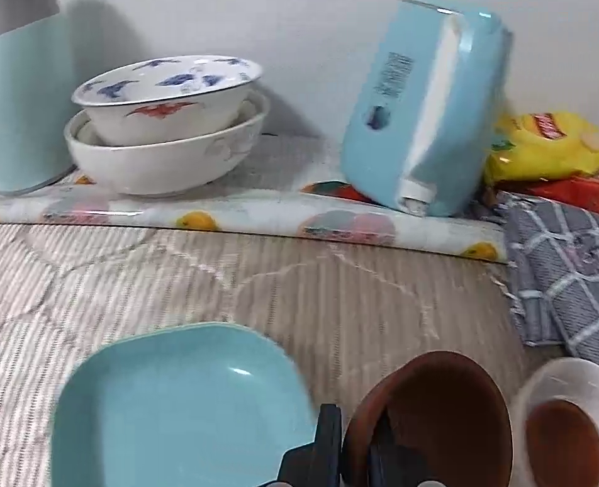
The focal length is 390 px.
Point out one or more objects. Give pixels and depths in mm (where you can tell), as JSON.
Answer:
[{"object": "light blue square plate", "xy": [168, 429], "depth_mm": 190}, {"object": "brown bowl", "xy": [445, 429], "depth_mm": 112}, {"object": "small brown dish", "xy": [565, 454], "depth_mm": 170}, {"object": "light blue jug", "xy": [17, 82]}, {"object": "blue kettle", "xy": [420, 113], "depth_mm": 296}]

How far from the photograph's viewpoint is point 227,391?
20.7 cm

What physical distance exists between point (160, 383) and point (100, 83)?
31.5 centimetres

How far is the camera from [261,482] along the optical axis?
0.569ft

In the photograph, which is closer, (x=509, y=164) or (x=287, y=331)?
(x=287, y=331)

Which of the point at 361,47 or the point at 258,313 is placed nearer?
the point at 258,313

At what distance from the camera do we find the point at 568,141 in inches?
13.78

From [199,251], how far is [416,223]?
18.0cm

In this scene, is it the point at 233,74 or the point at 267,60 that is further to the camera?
the point at 267,60

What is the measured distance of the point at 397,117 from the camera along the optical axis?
31.1 cm

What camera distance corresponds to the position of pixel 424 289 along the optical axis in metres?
0.301

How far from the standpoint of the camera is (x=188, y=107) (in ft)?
0.926

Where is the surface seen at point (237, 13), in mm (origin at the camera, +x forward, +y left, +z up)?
(377, 77, 262)

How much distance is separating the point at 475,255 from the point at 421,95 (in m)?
0.149

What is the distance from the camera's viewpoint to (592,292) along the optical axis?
0.781 feet

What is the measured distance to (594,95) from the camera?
39.0 centimetres

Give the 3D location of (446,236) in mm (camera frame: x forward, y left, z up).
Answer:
(316, -125, 8)

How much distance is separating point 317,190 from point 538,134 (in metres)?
0.261
